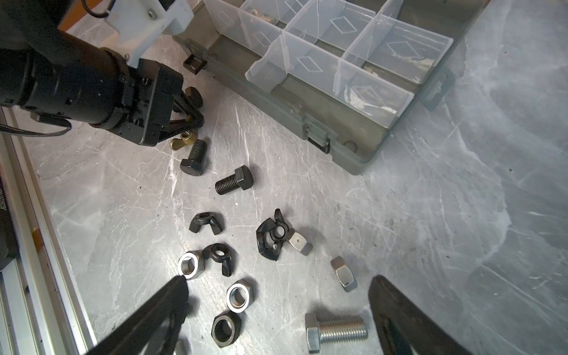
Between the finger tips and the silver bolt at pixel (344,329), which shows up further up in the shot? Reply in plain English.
The finger tips are further up in the shot.
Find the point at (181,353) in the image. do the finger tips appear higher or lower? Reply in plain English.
The finger tips are higher in the image.
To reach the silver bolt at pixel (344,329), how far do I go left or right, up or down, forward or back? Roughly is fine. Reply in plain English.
It's 6 centimetres right, 9 centimetres down and 3 centimetres forward.
